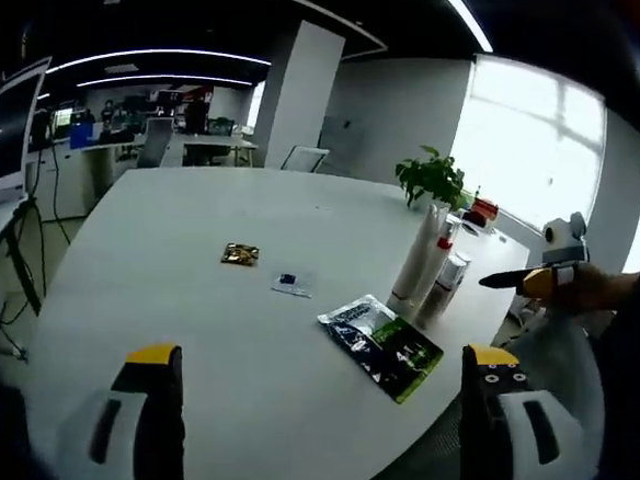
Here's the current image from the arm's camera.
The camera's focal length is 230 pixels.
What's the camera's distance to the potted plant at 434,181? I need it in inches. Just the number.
38
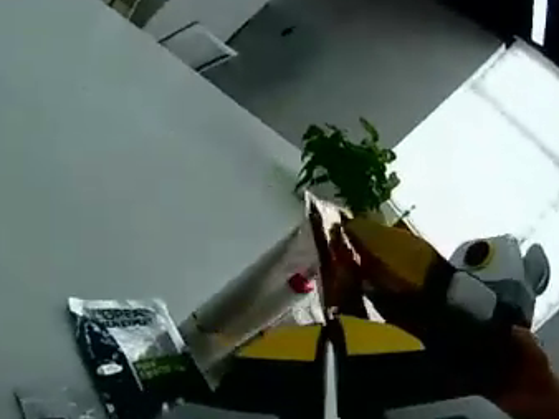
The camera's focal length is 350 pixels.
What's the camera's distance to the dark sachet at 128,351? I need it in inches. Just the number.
11
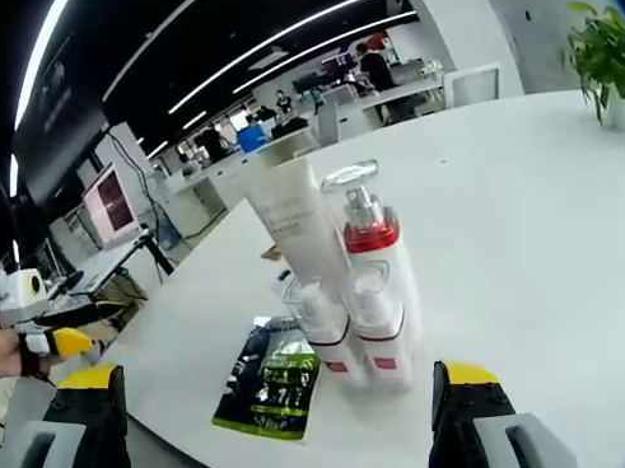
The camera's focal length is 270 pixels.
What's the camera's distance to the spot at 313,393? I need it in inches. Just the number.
9
